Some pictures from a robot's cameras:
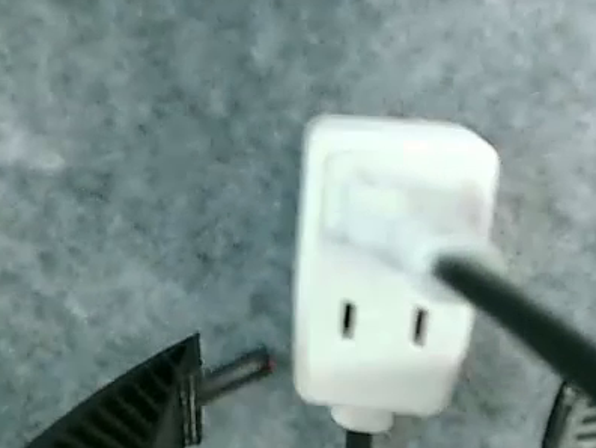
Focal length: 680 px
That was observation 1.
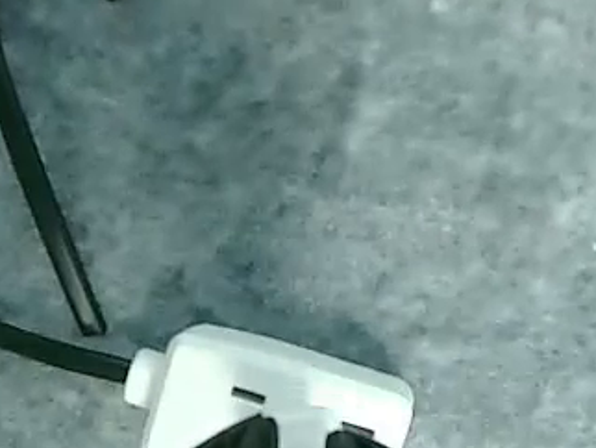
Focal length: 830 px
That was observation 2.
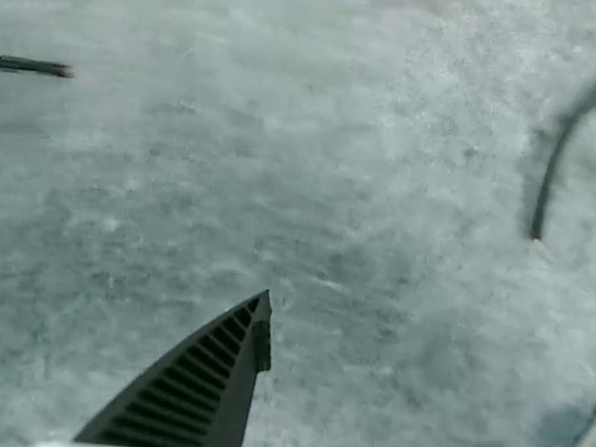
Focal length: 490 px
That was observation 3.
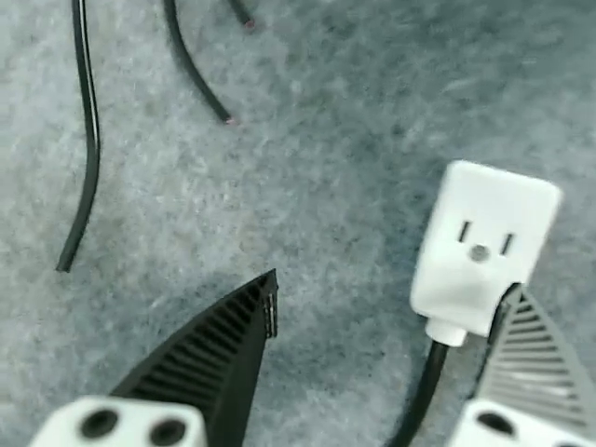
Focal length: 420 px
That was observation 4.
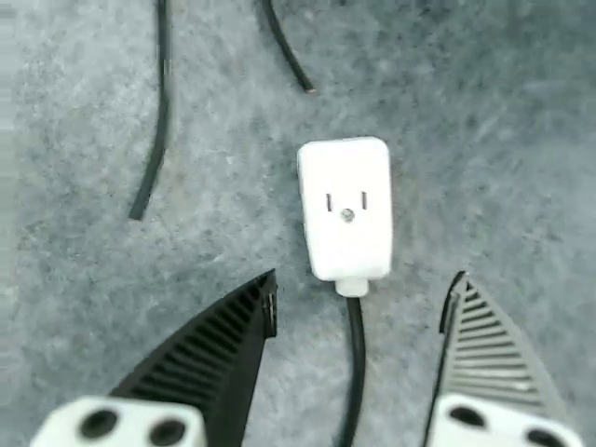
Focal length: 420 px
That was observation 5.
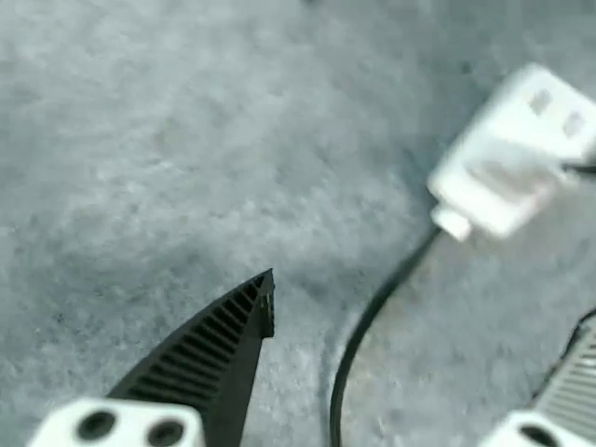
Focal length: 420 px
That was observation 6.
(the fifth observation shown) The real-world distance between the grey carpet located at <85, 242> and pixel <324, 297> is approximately 4 inches.
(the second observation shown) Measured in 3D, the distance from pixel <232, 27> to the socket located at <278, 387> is 3 inches.
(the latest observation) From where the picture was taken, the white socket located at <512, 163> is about 5 inches away.
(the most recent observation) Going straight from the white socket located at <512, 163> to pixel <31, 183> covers 7 inches.
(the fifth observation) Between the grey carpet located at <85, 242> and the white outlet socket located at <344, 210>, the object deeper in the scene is the grey carpet.
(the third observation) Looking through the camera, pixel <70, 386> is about 7 inches away.
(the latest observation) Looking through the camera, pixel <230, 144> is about 6 inches away.
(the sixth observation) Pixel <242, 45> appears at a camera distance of 6 inches.
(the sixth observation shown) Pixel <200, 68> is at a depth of 6 inches.
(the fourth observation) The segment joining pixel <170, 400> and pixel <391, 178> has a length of 4 inches.
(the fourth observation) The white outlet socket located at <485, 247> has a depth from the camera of 5 inches.
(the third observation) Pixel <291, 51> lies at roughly 8 inches from the camera.
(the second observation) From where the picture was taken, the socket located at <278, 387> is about 6 inches away.
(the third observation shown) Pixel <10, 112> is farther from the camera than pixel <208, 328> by 4 inches.
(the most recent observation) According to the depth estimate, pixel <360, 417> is 6 inches from the camera.
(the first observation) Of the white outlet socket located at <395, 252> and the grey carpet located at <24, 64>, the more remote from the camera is the grey carpet.
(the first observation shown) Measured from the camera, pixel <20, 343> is 5 inches away.
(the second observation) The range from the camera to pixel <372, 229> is 7 inches.
